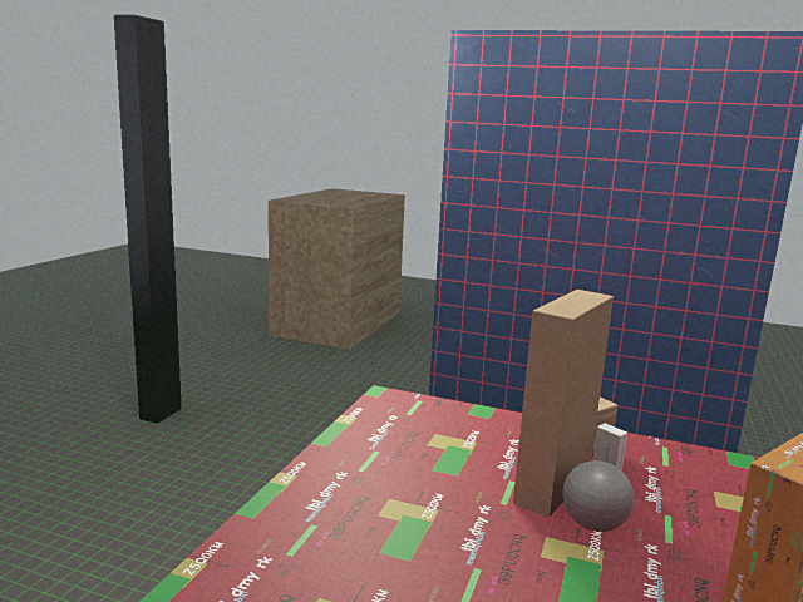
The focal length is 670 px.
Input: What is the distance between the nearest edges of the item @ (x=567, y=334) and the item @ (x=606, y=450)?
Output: 0.6 centimetres
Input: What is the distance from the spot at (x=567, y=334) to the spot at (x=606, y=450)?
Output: 19.9 centimetres
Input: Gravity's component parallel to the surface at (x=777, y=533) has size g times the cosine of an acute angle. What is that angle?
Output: 0°
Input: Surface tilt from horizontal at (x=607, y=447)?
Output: 90°
